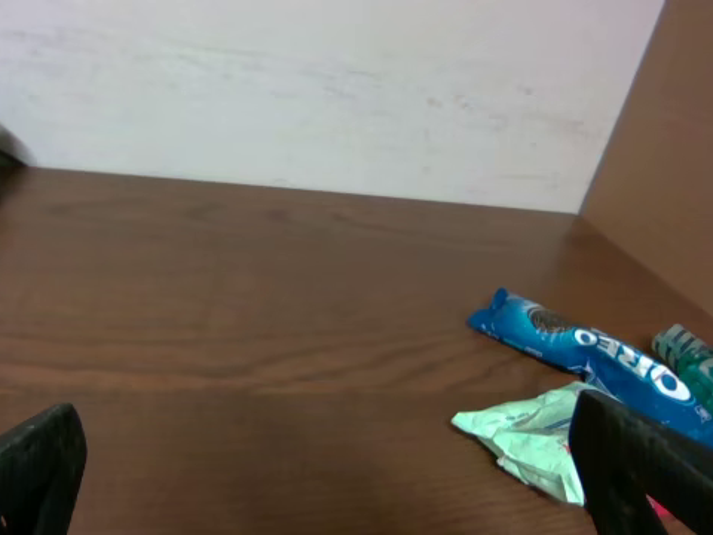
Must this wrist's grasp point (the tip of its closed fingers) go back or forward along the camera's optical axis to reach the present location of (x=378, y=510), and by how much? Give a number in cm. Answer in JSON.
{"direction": "forward", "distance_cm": 16.9}

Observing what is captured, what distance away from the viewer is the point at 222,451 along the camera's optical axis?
10.75 inches

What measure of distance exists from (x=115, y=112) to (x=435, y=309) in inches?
16.07

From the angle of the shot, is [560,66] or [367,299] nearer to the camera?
[367,299]

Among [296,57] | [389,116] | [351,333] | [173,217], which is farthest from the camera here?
[389,116]

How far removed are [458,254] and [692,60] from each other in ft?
1.19

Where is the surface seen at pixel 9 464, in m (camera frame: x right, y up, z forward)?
(-0.052, -0.030, 0.068)

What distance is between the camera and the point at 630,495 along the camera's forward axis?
83 mm

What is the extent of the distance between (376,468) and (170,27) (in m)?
0.47

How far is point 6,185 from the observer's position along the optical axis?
478 mm

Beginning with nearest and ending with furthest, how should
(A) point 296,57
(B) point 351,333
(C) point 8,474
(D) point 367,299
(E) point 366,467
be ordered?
(C) point 8,474
(E) point 366,467
(B) point 351,333
(D) point 367,299
(A) point 296,57

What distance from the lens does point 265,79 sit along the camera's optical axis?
54.1 cm

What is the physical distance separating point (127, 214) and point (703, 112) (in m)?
0.65

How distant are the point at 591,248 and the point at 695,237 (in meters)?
0.11

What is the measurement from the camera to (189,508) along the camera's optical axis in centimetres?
23.9

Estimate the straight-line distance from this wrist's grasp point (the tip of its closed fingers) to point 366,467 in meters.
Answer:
0.21

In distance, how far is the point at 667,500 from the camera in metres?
0.07

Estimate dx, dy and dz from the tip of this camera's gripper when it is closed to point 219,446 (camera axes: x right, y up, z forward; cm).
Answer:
(-7.2, -7.0, 18.0)

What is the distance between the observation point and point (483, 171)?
2.227 ft

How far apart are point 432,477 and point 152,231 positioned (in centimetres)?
33.9

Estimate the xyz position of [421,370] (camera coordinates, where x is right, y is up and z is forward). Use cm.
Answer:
(4.8, -7.8, 37.0)

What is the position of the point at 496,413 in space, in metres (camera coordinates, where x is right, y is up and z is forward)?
(0.090, -0.094, 0.318)

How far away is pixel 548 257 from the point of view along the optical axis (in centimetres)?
60.2

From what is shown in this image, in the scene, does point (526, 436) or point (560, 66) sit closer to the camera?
point (526, 436)

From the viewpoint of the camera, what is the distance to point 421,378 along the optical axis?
36.3 centimetres

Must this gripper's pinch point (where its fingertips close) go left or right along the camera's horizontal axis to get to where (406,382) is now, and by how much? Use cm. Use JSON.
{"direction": "right", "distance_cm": 4.3}

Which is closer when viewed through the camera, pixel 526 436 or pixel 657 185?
pixel 526 436
